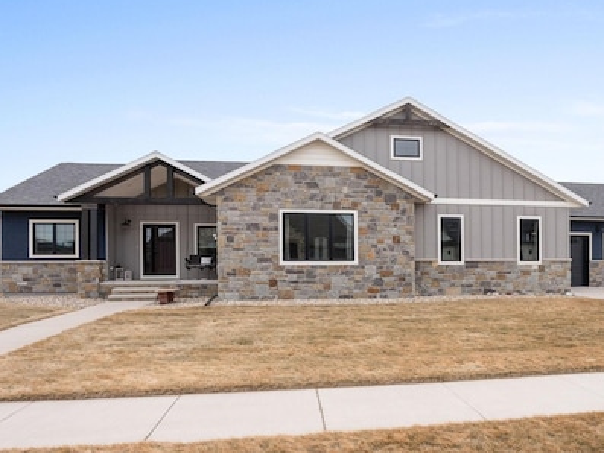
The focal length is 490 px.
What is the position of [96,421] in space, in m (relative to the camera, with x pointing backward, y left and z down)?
(-4.79, 1.91, 1.84)

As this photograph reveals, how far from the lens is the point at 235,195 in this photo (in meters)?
15.1

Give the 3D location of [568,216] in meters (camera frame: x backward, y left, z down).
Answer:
(-17.31, -9.97, -0.38)

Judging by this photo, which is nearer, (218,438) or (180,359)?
(218,438)

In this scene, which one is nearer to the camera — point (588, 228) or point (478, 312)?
point (478, 312)

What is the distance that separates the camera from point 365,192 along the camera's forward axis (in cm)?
1523

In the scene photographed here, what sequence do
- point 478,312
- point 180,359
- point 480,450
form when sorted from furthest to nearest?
1. point 478,312
2. point 180,359
3. point 480,450

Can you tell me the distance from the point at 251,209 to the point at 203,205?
155 inches

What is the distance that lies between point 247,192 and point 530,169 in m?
10.0

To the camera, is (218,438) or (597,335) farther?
(597,335)

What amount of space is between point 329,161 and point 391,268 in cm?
389

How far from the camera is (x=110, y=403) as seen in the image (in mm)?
5381

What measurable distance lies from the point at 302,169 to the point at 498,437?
1184 centimetres

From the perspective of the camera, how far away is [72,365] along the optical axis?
23.3 feet

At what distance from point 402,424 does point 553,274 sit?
15.1m

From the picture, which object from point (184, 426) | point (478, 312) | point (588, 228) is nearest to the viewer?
point (184, 426)

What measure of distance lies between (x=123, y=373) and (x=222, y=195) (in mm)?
9018

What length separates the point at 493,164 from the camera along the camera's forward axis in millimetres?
17037

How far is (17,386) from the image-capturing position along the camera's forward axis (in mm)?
6028

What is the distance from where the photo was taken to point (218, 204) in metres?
15.1

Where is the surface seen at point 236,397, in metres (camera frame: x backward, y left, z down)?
(-5.39, 0.70, 1.87)

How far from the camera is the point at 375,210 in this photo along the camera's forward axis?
15250mm

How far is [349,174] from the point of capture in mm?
15210
